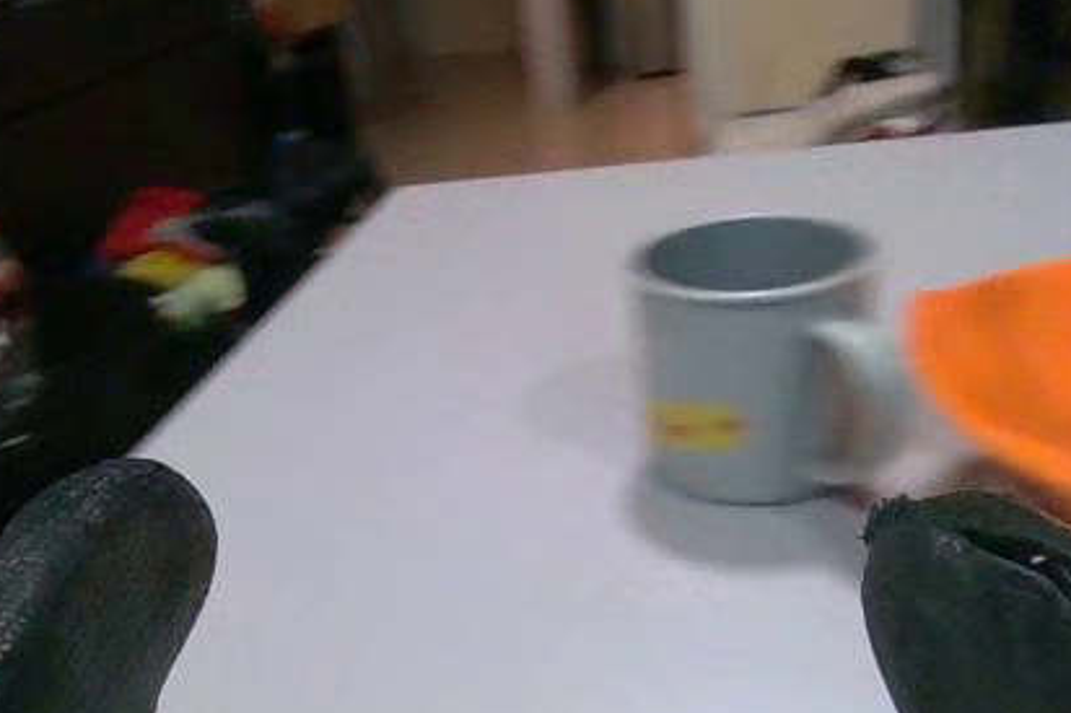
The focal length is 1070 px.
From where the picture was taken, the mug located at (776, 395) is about 33.1 centimetres away.
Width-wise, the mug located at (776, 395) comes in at 7.8 centimetres.
